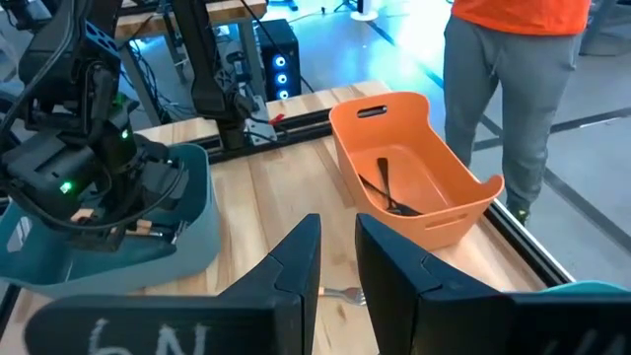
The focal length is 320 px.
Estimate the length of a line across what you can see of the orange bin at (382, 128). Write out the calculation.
Real size ≈ 29.4 cm
Edge pixels: (343, 103), (467, 232)
Size in the image = √((467 − 343)² + (232 − 103)²) = 179 px
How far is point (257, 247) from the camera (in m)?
0.508
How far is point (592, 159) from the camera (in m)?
1.773
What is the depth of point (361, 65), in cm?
276.5
